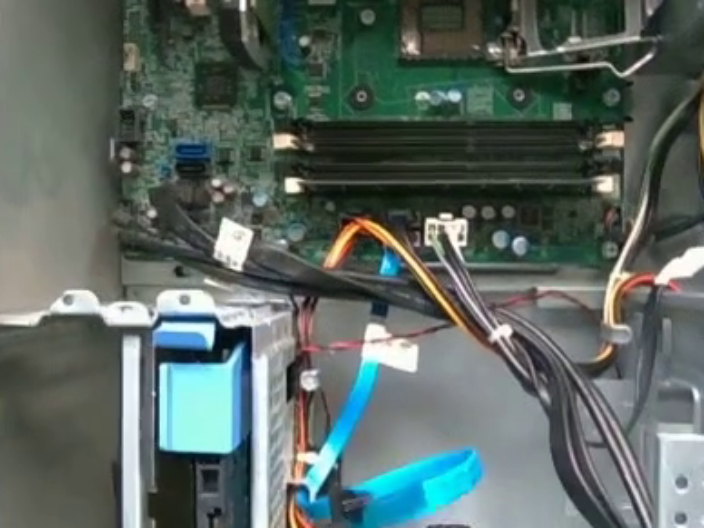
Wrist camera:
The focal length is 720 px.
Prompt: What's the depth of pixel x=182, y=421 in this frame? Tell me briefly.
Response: I'd say 0.212 m.

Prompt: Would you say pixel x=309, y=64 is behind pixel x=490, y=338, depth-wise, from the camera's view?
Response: Yes

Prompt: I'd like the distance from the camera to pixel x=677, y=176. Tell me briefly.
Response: 0.345 m.

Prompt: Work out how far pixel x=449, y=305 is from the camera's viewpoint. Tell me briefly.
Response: Roughly 0.292 m.

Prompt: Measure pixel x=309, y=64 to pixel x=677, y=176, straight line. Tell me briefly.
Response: Roughly 0.185 m.

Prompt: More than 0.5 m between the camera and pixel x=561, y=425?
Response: No

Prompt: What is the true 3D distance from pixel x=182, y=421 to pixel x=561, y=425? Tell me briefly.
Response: They're about 0.133 m apart.

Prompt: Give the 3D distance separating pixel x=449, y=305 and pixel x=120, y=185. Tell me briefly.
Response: Straight line: 0.176 m.

